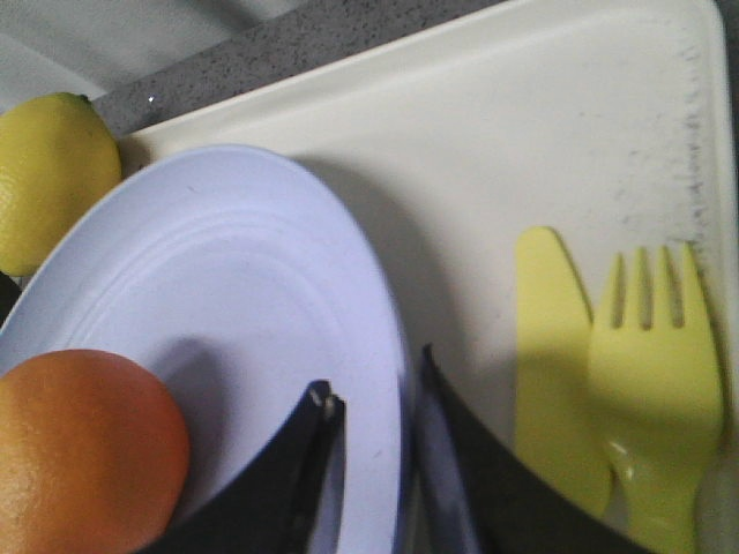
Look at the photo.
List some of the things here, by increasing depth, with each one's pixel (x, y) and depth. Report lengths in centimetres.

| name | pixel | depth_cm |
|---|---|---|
| yellow plastic fork | [654, 375] | 12.1 |
| yellow plastic knife | [554, 436] | 13.1 |
| orange fruit | [95, 448] | 15.4 |
| white tray | [604, 124] | 15.7 |
| yellow lemon | [58, 157] | 25.8 |

